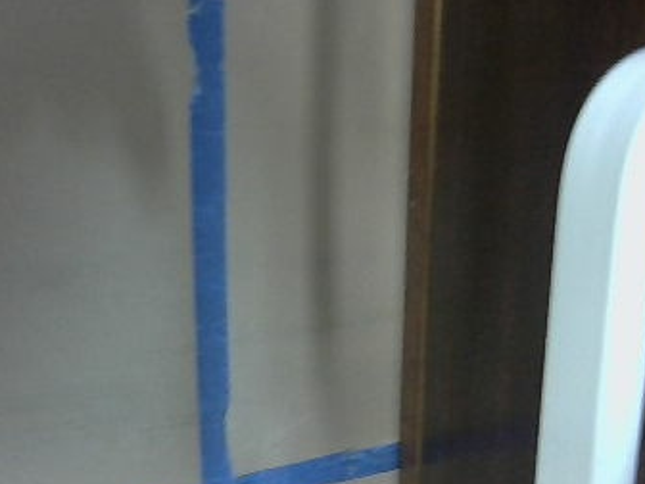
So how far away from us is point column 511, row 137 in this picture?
20.2 cm
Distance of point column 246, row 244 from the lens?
26.3 cm
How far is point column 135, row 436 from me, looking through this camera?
26.3 cm
